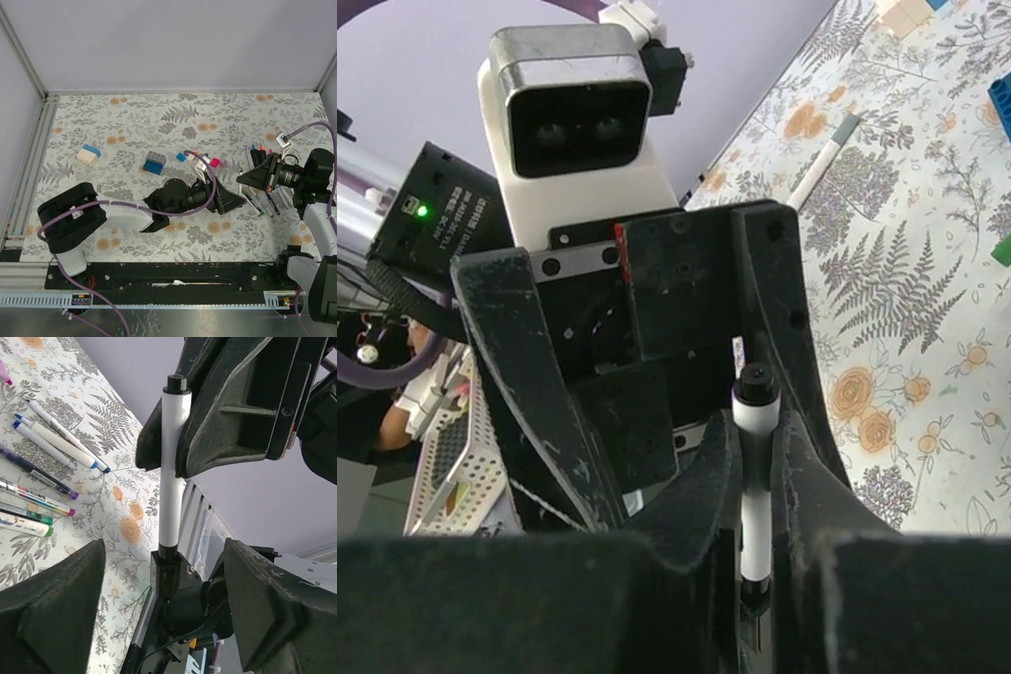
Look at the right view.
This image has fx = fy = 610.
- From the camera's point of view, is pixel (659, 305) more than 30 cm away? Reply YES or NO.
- NO
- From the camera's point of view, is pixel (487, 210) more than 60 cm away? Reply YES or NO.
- NO
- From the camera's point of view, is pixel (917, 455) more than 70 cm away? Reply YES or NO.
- NO
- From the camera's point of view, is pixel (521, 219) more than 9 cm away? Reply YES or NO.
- YES
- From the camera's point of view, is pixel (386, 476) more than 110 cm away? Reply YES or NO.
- YES
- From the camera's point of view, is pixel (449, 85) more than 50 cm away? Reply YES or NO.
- YES
